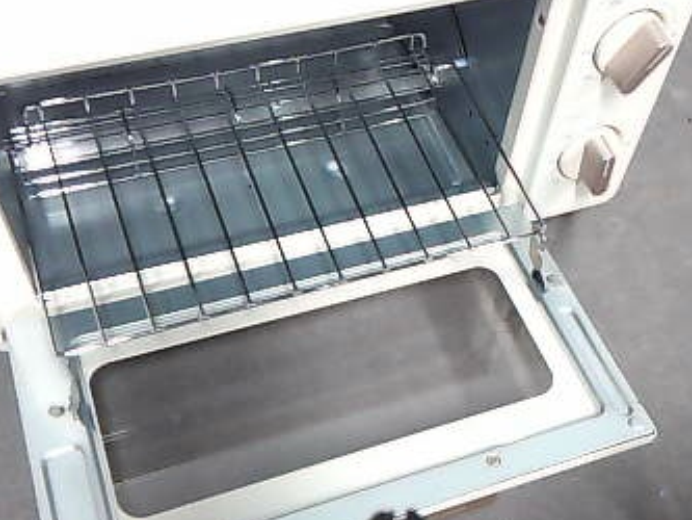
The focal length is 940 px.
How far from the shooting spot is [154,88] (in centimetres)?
57.5

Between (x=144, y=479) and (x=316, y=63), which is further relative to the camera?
(x=316, y=63)

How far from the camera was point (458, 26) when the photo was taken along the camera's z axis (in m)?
0.549

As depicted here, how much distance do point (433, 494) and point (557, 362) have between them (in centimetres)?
10.2

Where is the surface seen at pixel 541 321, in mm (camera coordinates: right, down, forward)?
(105, 33, 500)

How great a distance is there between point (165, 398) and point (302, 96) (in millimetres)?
209

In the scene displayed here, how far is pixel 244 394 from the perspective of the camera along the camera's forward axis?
1.691 ft

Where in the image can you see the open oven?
[277, 165]

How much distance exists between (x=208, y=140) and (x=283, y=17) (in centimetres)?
19.9

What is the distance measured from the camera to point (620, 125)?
20.06 inches

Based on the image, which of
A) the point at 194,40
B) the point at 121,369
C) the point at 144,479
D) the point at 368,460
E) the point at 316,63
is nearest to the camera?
the point at 194,40

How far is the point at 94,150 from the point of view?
0.563 m

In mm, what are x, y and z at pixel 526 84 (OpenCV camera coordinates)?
(90, -87, 477)

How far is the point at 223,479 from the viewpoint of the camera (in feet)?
1.590

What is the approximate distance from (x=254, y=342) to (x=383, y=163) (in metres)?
0.134

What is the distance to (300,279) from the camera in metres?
0.516

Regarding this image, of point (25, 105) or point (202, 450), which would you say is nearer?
point (202, 450)

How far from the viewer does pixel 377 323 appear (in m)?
0.547
